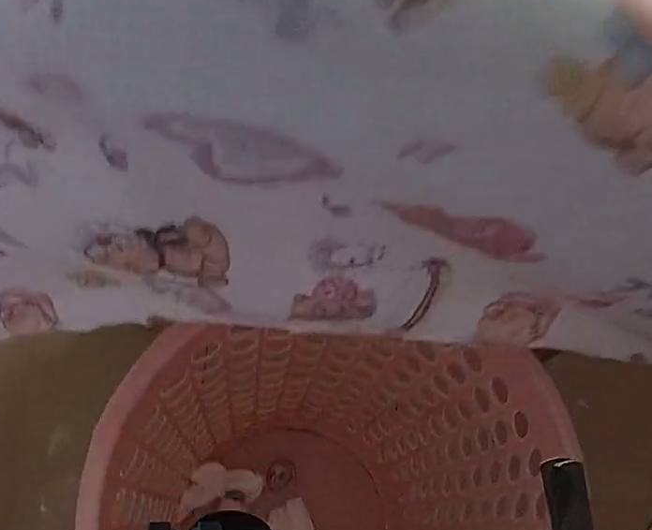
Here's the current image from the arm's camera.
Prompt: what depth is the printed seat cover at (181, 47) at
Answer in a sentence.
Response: It's 62 mm away.

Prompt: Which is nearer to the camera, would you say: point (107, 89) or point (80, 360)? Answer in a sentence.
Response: I'd say point (107, 89).

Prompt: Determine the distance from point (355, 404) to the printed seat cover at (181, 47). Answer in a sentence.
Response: They're about 353 mm apart.

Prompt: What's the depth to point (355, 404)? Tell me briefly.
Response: About 392 mm from the camera.

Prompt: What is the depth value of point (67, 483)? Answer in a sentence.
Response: That's 384 mm.

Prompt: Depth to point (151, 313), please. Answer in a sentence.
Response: That's 176 mm.

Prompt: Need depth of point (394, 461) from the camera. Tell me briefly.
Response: Around 409 mm.

